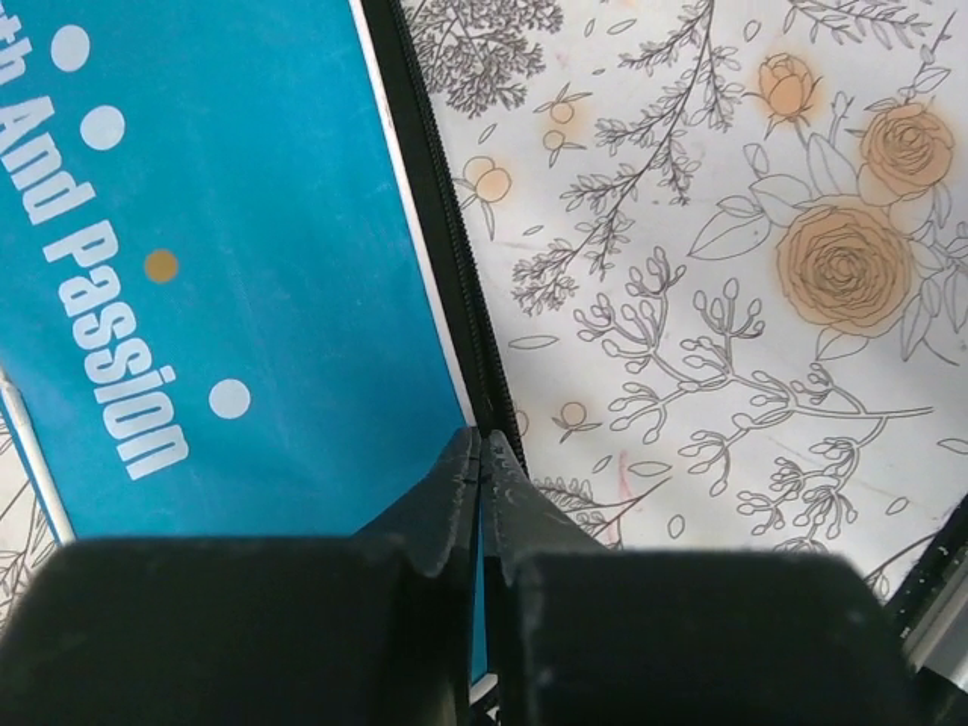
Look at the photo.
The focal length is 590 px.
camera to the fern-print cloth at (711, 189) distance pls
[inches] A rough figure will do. About 7 in.
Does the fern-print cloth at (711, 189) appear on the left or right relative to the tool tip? Right.
